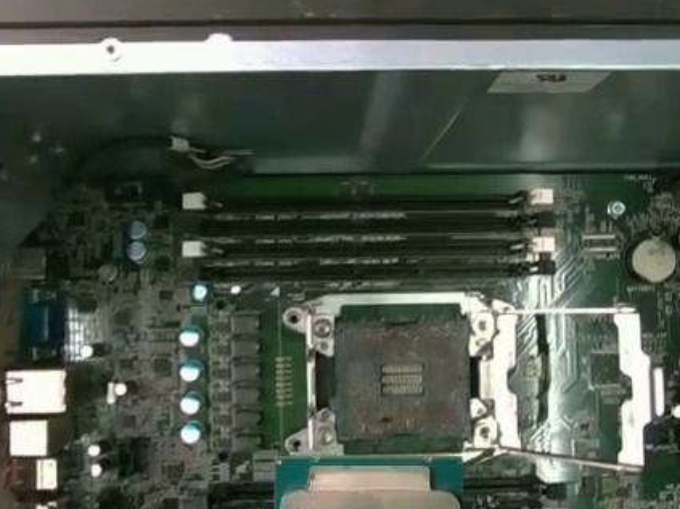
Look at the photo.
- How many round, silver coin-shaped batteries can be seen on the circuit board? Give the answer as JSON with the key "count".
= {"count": 1}
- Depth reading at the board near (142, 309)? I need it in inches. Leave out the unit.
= 11.0
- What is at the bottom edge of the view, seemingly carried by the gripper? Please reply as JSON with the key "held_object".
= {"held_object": "a CPU with a teal-green board and a silver metal lid"}
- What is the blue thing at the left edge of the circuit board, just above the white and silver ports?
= It looks like a blue video connector, probably a VGA port.
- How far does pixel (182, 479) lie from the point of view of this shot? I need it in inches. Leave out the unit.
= 10.8
